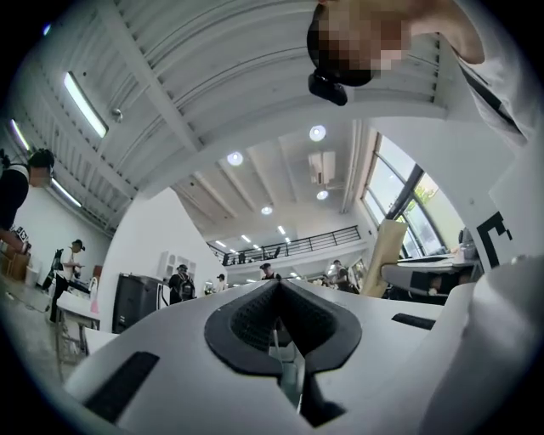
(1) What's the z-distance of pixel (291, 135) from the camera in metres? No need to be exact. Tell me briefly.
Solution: About 4.1 m from the camera.
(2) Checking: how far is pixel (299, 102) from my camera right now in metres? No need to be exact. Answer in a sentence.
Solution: I'd estimate 1.2 m.
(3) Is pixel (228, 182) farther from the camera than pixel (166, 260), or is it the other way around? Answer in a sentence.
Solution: Pixel (228, 182) is the more distant one.
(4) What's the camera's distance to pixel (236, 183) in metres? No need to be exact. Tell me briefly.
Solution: Looks like 5.9 m.
